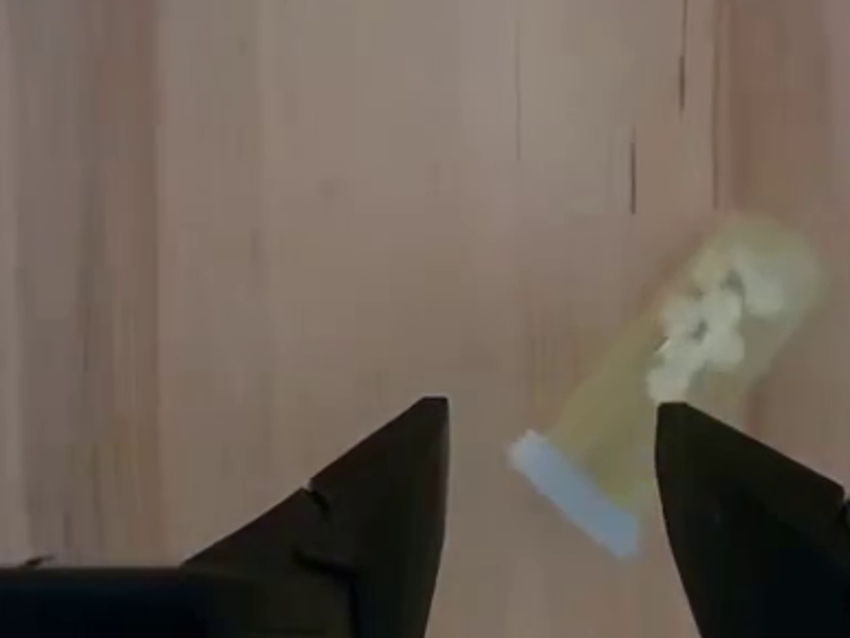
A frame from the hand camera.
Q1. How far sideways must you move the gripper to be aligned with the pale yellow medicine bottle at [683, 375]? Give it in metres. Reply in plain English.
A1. The left/right gap between the gripper fingers and the pale yellow medicine bottle at [683, 375] measures 0.026 metres right.

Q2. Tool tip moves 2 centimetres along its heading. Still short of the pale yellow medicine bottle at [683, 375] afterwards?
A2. Yes

